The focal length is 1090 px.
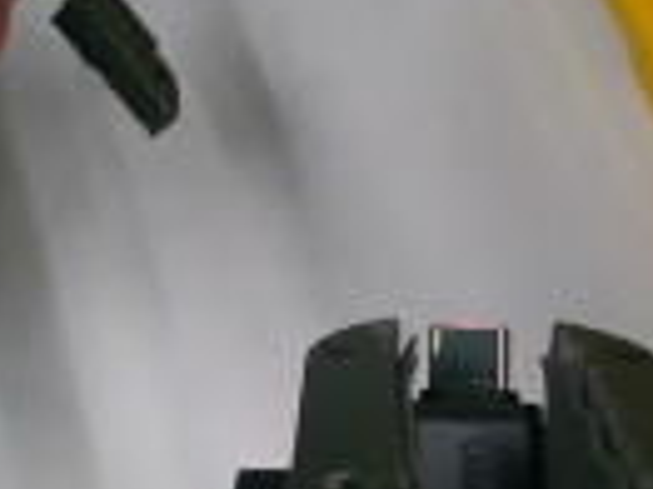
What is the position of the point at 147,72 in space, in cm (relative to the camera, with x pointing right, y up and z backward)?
(-4.5, 4.3, -28.1)

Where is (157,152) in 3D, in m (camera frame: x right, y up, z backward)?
(-0.053, 0.029, -0.349)

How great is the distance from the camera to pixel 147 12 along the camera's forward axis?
0.38 meters

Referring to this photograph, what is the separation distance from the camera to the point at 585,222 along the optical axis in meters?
0.32

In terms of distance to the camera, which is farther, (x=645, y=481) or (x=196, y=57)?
(x=196, y=57)

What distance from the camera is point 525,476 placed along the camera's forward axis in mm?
94

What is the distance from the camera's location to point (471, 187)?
32.9cm

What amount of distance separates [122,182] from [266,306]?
65 mm

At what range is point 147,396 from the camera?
308 mm

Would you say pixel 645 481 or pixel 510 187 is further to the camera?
pixel 510 187

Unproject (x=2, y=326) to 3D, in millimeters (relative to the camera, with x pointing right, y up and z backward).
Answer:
(-96, -25, -324)

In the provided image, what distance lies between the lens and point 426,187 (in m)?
0.33

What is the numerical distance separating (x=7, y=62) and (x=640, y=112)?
20.8 centimetres

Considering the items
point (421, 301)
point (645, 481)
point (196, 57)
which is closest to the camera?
point (645, 481)

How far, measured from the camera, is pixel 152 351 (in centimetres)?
31.5

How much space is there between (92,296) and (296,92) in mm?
92

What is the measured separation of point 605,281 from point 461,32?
100 mm

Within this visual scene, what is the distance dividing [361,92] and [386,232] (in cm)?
5.2

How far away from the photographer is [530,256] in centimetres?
31.5

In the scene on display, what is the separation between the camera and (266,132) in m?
0.35

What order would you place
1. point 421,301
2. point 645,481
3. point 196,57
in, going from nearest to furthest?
point 645,481
point 421,301
point 196,57

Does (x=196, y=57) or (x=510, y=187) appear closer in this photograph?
(x=510, y=187)

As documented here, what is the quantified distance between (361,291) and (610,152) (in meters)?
0.09
